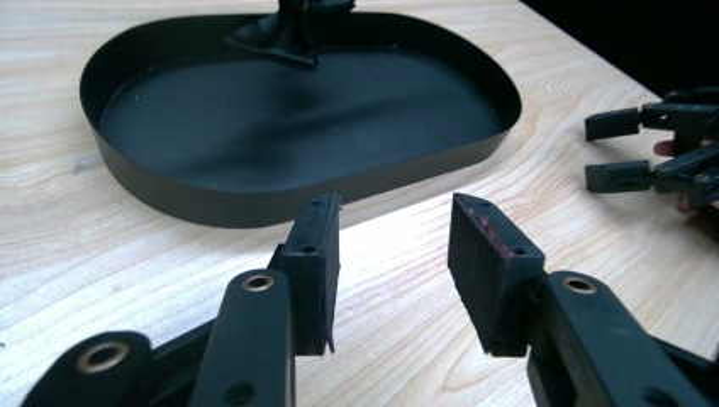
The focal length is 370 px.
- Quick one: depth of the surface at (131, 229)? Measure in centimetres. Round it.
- About 17 centimetres
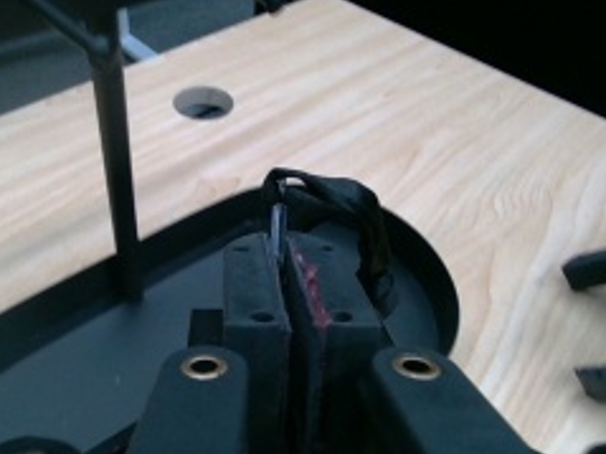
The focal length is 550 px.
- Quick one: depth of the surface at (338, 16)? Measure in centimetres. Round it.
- About 59 centimetres
